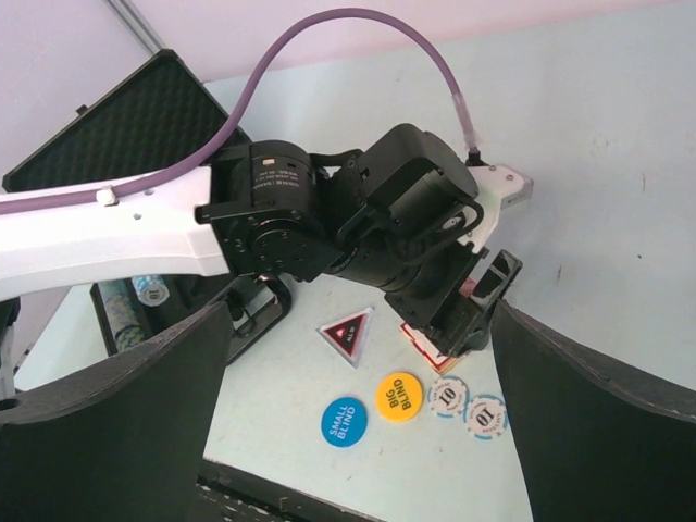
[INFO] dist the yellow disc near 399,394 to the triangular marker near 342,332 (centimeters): 10.5
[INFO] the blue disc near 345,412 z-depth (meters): 0.486
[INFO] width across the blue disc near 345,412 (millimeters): 49
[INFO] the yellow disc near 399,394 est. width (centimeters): 4.7
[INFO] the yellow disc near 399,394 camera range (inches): 18.6
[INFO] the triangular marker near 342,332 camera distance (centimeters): 54.0
